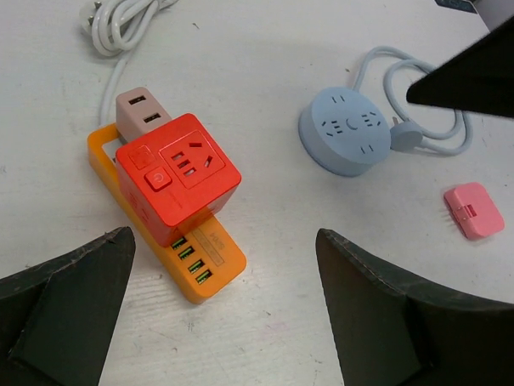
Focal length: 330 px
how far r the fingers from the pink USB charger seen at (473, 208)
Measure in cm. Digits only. 37.0
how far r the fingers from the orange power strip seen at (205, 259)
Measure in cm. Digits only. 10.6
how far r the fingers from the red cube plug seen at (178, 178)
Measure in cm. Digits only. 6.7
